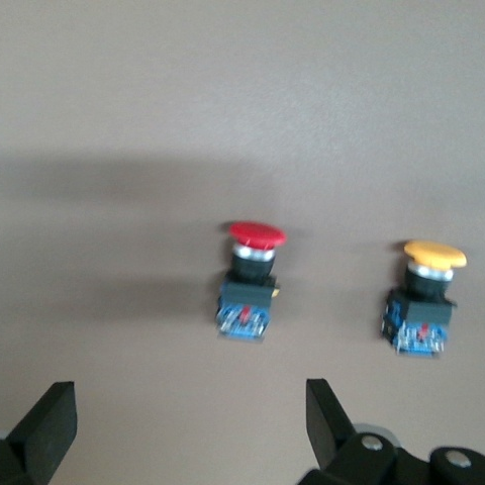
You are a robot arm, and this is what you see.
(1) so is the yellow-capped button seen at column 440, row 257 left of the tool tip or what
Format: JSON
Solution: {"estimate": false}
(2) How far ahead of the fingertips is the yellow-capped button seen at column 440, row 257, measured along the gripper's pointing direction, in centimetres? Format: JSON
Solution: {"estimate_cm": 9.7}
